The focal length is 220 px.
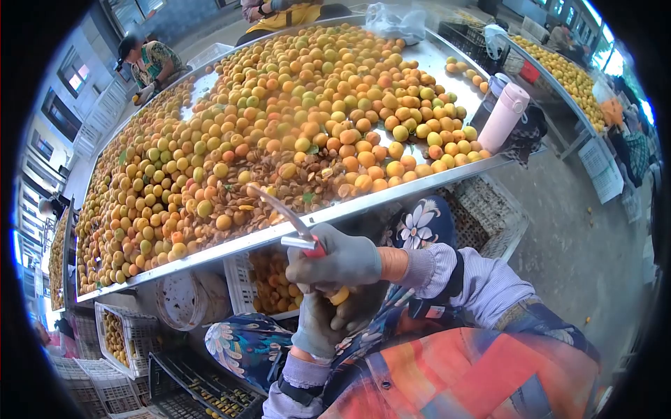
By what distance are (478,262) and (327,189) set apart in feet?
1.055

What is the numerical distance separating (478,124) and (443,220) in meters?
0.321

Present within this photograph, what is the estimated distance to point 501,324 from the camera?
0.591 feet

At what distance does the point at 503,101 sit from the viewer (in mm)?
312

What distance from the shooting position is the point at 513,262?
716 millimetres

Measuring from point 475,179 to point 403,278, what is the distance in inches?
24.77

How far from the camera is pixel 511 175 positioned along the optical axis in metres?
0.890

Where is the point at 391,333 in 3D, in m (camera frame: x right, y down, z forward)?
(0.091, 0.216, 0.347)

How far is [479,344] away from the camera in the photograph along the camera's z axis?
0.175m

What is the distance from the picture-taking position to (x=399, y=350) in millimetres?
247

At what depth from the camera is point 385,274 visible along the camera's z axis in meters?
0.250

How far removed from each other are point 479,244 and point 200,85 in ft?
4.882

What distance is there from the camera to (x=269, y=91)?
21.97 inches

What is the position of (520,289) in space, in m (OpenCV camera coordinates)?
(0.233, 0.095, 0.195)

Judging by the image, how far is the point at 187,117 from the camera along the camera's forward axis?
2.150 feet

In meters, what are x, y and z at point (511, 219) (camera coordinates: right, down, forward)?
(0.630, 0.014, 0.612)

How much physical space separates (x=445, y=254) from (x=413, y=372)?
17.0 centimetres

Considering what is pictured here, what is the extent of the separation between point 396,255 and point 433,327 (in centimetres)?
19.8
